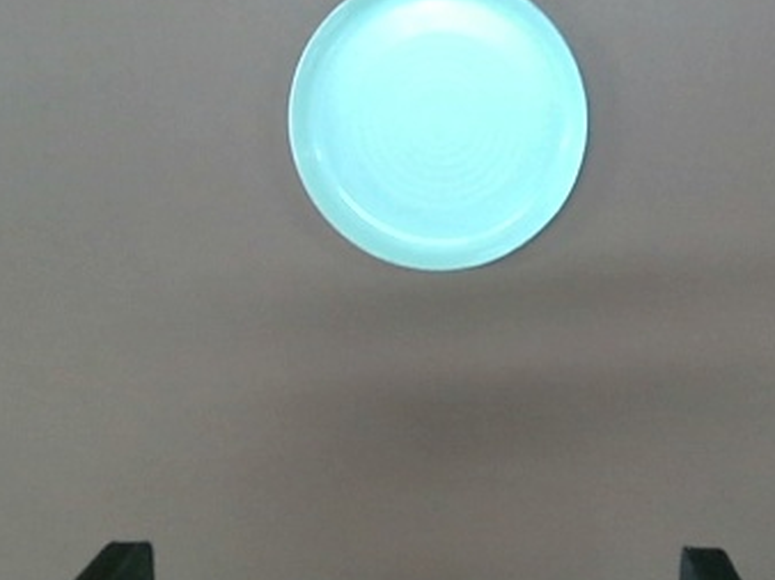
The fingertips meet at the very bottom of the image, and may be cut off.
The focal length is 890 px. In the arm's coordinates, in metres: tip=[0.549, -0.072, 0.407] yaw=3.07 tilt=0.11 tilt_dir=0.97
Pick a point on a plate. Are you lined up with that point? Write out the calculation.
Plate: at (439, 122)
Where the gripper would land: (494, 208)
Error right in the picture ≈ -0.034 m
Error up in the picture ≈ 0.056 m
Picture right, in the arm's axes = (cos(yaw), sin(yaw)) = (cos(3.07), sin(3.07)) = (-0.997, 0.072)
Picture up, in the arm's axes = (-sin(yaw), cos(yaw)) = (-0.072, -0.997)
Move = error right × picture right + error up × picture up = -0.034 × (-0.997, 0.072) + 0.056 × (-0.072, -0.997) = (0.030, -0.058) m
New position = tip + move = (0.549, -0.072) + (0.030, -0.058) = (0.579, -0.130) m
Distance to move = √(0.030² + (-0.058)²) = 0.065 m
Lined up (within 0.02 m)? 0.065 ≥ 0.02, so no
